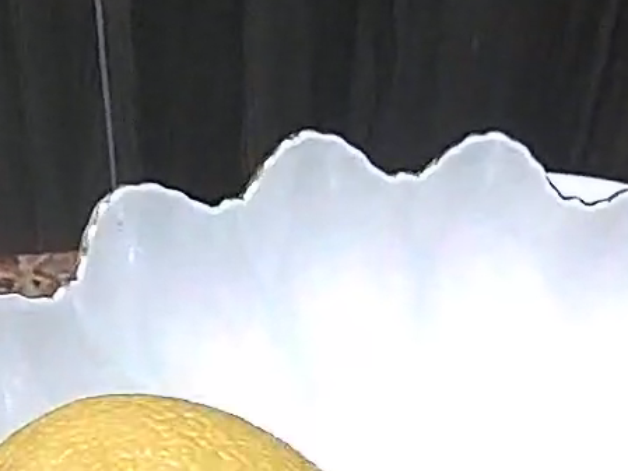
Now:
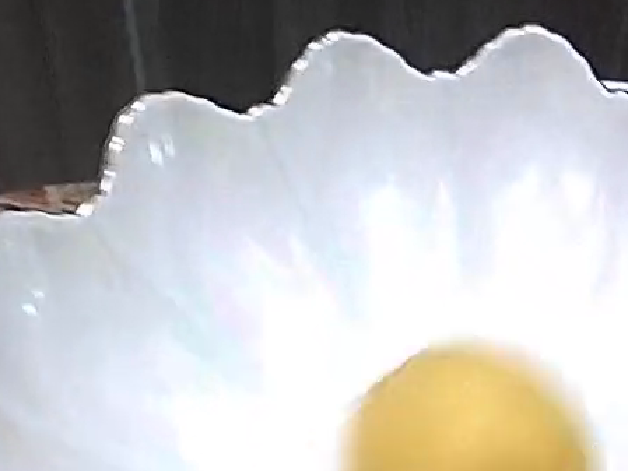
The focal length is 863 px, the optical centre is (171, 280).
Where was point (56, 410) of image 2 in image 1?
out of view
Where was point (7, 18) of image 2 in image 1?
out of view
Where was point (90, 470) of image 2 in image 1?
out of view
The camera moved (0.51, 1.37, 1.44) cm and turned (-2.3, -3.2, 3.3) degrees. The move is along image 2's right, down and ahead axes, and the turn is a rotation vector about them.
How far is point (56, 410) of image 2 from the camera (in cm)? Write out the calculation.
Same point in image 1: out of view, so can't triangulate
Depth by eye ~ 20.7 cm
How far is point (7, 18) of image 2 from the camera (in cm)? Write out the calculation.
Same point in image 1: out of view, so can't triangulate
Depth by eye ~ 60.5 cm
